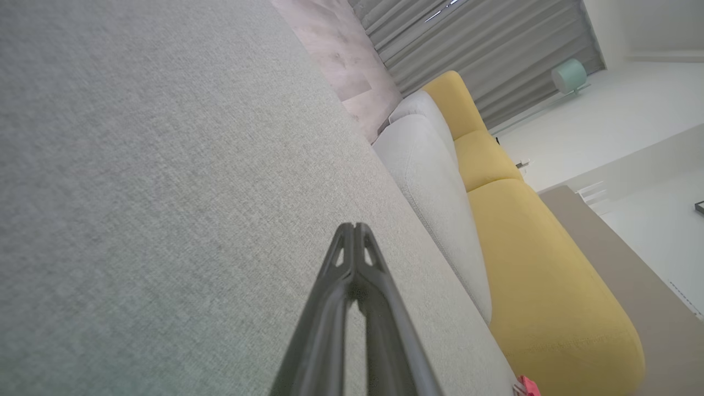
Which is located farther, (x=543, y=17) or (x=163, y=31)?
(x=543, y=17)

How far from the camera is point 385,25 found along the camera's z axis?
3.146 meters

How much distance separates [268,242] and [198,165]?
6.0 centimetres

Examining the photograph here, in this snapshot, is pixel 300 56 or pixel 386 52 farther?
pixel 386 52

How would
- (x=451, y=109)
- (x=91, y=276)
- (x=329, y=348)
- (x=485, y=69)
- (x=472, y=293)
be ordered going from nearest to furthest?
1. (x=329, y=348)
2. (x=91, y=276)
3. (x=472, y=293)
4. (x=451, y=109)
5. (x=485, y=69)

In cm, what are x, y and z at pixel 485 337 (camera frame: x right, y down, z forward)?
(23.1, 22.2, 45.7)

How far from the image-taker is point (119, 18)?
150 mm

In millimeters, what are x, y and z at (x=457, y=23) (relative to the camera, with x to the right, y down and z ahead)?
(1193, -2102, 2971)

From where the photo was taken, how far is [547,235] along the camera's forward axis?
1038 mm

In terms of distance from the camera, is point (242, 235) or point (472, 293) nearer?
point (242, 235)

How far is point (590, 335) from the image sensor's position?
0.681m

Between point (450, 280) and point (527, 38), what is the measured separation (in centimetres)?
362.8

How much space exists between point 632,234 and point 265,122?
198.1cm

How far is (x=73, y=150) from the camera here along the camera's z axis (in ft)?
0.357

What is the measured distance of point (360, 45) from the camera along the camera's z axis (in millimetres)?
2575

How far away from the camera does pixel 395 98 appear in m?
2.940

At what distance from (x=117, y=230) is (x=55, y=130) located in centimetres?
4.9

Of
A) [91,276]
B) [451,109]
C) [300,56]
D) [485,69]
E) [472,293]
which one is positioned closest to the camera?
[91,276]

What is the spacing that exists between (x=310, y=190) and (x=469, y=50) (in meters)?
3.655

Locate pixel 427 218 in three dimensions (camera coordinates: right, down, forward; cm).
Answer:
(18.9, 2.2, 67.2)

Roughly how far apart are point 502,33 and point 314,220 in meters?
3.756

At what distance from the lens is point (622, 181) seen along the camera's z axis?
1.589m

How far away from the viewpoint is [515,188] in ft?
4.720
